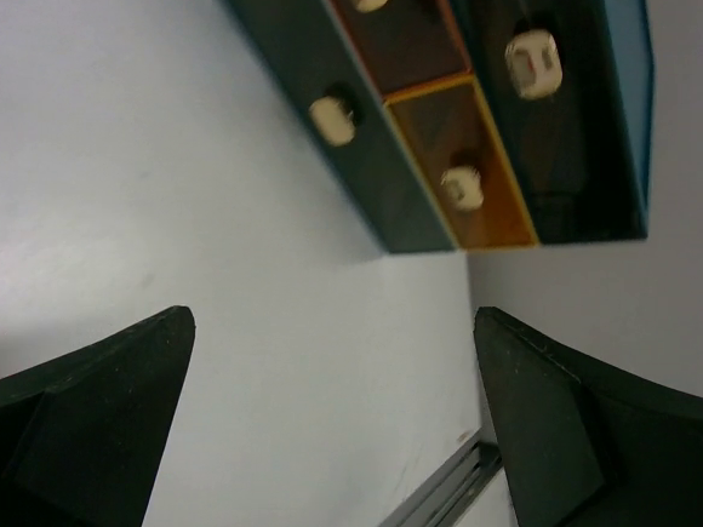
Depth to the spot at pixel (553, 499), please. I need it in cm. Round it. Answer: The depth is 9 centimeters.
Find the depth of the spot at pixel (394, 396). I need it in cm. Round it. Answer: Approximately 47 centimeters.
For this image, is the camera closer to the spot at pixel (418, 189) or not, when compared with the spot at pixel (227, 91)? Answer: No
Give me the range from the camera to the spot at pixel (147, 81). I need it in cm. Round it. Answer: Estimated at 28 centimeters.
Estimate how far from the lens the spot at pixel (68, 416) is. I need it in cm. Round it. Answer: 9 centimeters, roughly.
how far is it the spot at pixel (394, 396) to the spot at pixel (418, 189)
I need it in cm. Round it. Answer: My estimate is 21 centimeters.
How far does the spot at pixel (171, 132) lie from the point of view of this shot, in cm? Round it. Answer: 29 centimeters, roughly.
